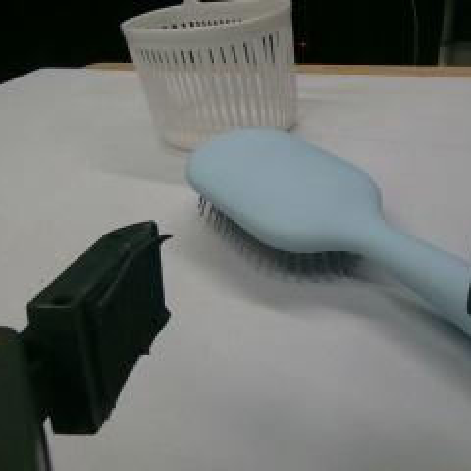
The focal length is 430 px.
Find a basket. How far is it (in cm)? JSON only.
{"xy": [210, 50], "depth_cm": 28.7}
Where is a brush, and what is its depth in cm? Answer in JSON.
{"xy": [289, 199], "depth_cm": 20.0}
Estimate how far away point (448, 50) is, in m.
1.549
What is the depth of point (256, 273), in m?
0.219
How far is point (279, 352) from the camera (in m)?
0.178
